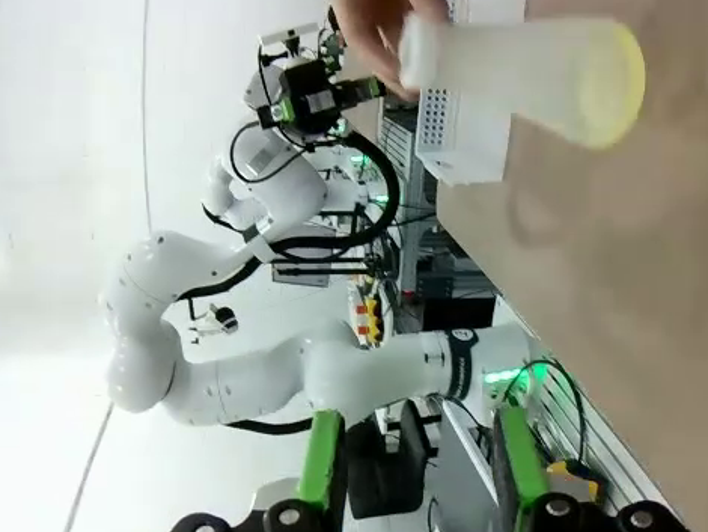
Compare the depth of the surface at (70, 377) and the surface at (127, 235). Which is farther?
The surface at (127, 235)
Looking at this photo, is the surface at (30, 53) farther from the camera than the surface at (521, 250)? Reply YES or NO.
YES
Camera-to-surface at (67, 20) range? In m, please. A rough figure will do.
Approx. 4.0 m
